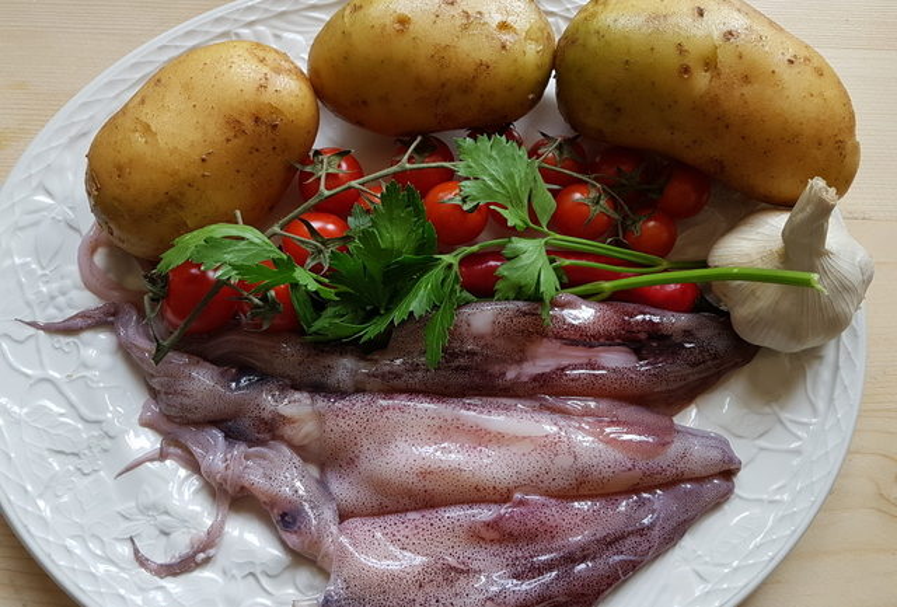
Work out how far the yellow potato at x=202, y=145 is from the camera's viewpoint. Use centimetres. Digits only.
36.7
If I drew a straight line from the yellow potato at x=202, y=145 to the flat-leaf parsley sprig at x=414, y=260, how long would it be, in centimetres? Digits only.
7.2
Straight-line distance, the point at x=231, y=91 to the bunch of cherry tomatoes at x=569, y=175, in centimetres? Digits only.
10.7
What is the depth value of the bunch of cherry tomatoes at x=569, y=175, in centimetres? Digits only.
39.0
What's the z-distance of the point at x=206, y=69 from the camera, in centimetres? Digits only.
37.0
